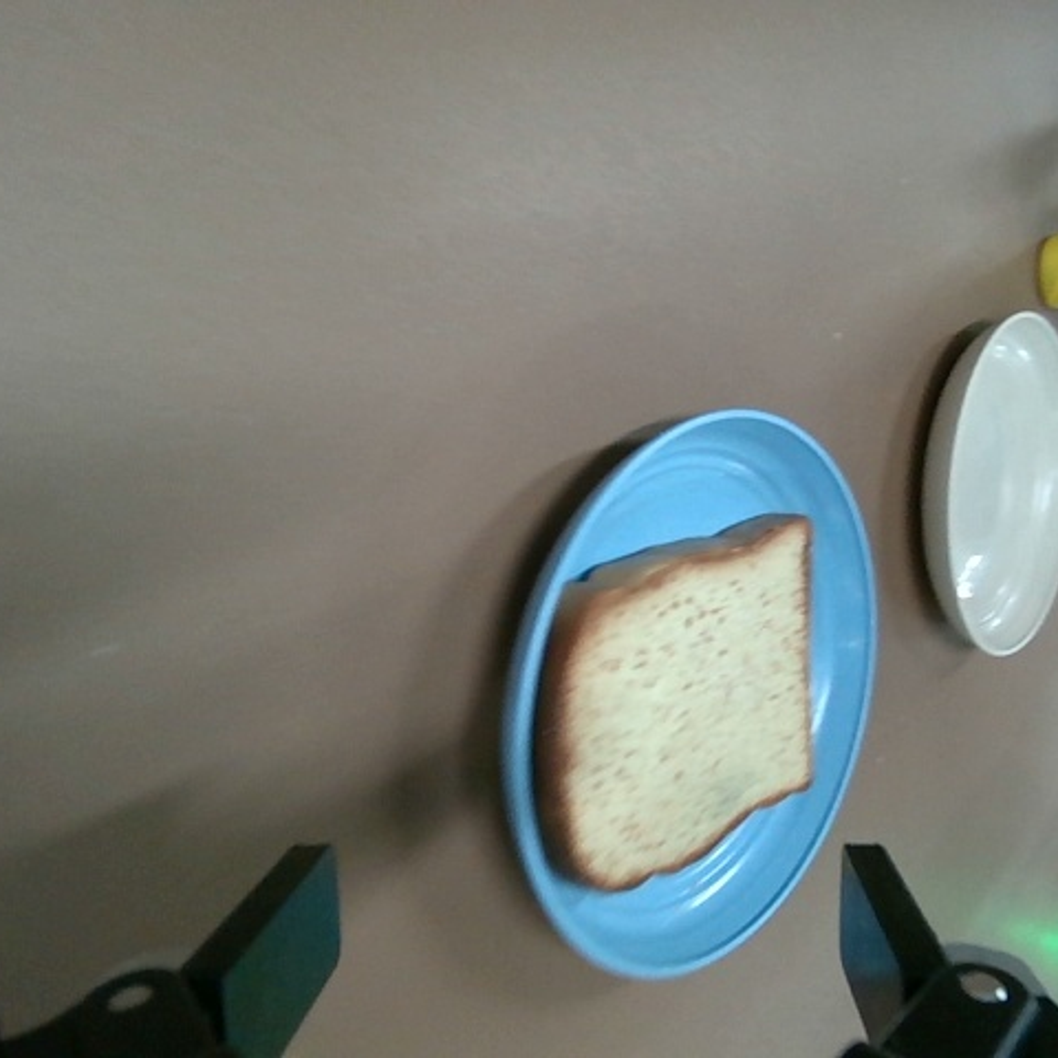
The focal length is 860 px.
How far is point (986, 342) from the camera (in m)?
0.45
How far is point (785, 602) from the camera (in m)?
0.33
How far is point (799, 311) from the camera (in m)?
0.36
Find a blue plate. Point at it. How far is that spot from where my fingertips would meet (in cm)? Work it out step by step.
Where the fingertips would meet: at (592, 861), depth ≈ 16.4 cm
Blue plate: at (724, 468), depth ≈ 31.5 cm
Forward = object depth - fingertip depth = 31.5 - 16.4 = 15.1 cm
Right of the fingertips ≈ 3.9 cm
Down from the fingertips ≈ -8.8 cm
Distance = sqrt(forward^2 + right^2 + down^2) = sqrt(15.1^2 + 3.9^2 + (-8.8)^2) = 17.9 cm
